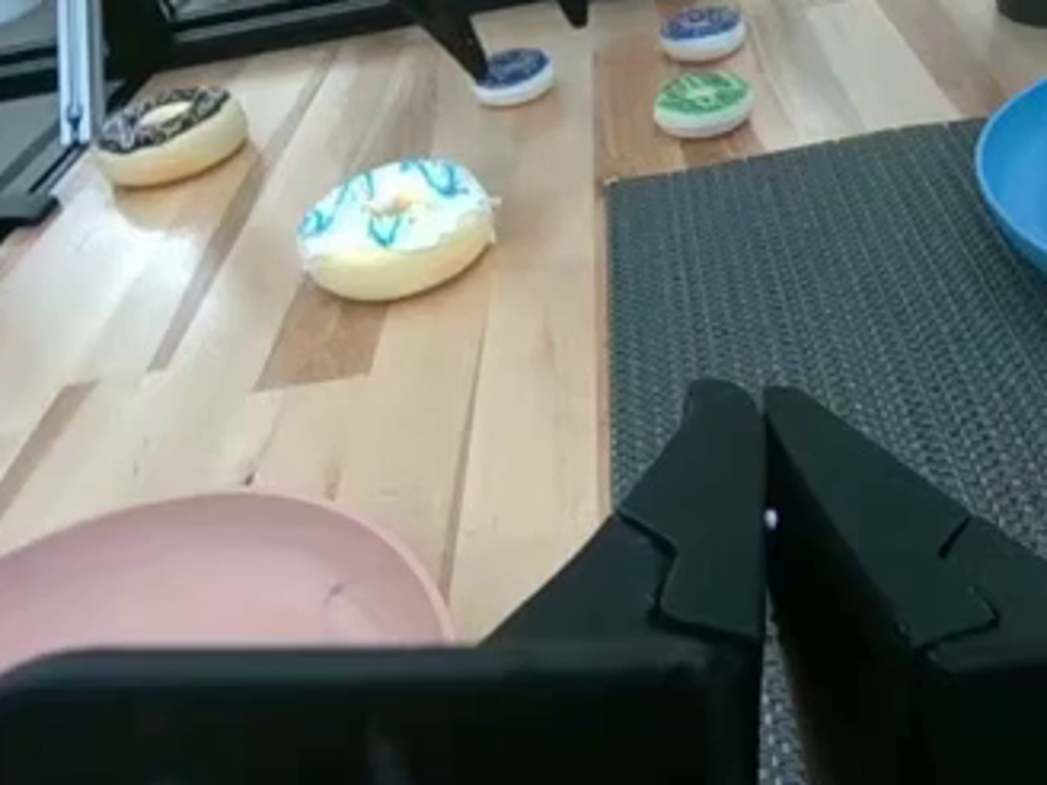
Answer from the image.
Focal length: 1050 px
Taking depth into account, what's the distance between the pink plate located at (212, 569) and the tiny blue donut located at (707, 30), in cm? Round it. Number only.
39
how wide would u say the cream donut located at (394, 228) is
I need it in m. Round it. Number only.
0.08
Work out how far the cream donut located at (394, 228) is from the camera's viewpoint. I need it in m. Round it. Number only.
0.43
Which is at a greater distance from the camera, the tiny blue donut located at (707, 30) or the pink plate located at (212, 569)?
tiny blue donut
